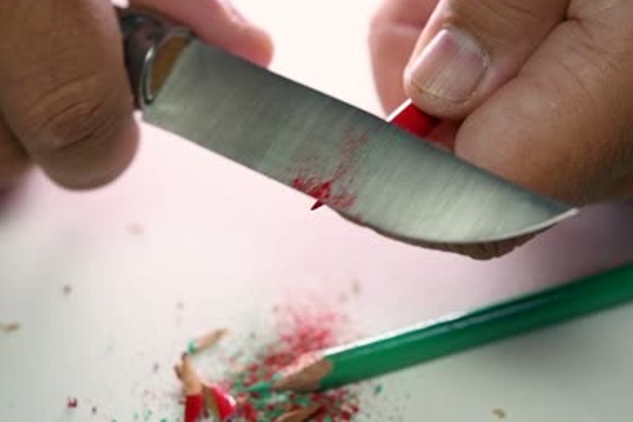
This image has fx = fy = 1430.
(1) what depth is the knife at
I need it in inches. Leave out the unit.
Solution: 11.5
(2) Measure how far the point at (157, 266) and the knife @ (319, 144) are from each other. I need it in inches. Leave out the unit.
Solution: 3.1
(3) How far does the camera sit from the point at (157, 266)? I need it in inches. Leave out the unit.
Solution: 13.9
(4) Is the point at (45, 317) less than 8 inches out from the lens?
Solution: No.
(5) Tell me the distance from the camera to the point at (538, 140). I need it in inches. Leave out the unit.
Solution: 11.8
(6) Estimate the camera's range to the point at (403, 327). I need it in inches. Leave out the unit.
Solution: 13.4
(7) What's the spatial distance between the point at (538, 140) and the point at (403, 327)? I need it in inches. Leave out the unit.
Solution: 2.5
